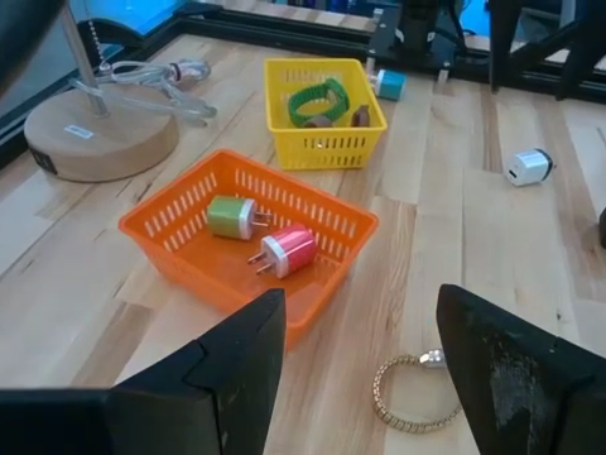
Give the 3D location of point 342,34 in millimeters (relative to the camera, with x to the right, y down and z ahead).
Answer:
(65, -309, 653)

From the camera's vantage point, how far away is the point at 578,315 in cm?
30.9

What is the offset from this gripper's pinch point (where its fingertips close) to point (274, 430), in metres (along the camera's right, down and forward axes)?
(-0.034, 0.104, 0.141)

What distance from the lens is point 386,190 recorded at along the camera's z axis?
0.41 metres

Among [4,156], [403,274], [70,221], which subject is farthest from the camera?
[4,156]

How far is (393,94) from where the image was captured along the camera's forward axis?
532mm

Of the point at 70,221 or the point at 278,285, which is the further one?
the point at 70,221

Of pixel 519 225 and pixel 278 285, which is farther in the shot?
pixel 519 225

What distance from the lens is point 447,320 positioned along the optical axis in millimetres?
96

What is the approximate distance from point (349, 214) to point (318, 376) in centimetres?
11.8

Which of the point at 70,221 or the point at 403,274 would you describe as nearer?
the point at 403,274

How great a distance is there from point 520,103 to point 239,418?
23.79 inches

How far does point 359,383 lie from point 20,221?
318mm

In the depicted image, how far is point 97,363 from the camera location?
279 millimetres

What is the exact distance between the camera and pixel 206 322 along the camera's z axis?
30.2 cm

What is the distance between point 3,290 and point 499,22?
0.38 metres

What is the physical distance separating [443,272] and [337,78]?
0.897 feet

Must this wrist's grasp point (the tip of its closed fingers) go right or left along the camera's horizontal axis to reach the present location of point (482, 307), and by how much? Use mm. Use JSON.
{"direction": "right", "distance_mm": 22}

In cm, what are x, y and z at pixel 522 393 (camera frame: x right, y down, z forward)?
(3.7, 2.8, 6.6)

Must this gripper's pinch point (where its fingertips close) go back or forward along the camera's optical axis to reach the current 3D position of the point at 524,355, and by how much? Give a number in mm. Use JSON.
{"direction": "back", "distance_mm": 43}

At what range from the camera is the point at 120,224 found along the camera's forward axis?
28.9cm

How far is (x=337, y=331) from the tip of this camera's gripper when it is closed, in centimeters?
19.7

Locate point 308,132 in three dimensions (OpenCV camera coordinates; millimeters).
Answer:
(6, -90, 386)

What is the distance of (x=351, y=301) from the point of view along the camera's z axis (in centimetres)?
31.6

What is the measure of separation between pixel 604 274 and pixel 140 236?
0.38 metres

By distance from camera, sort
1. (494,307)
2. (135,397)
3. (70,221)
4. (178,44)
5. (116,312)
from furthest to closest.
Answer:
(178,44) → (70,221) → (116,312) → (494,307) → (135,397)

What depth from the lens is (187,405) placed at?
4.8 cm
